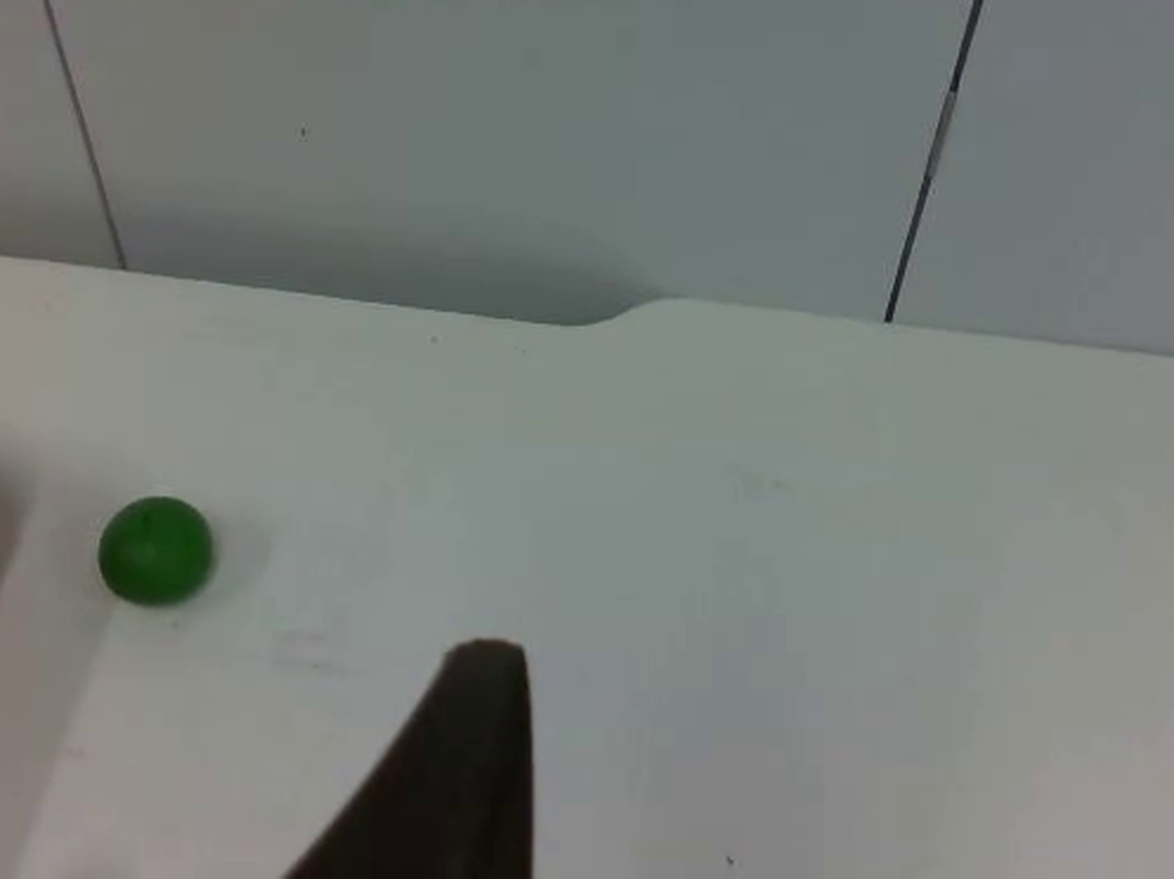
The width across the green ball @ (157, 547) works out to 4.4 centimeters.
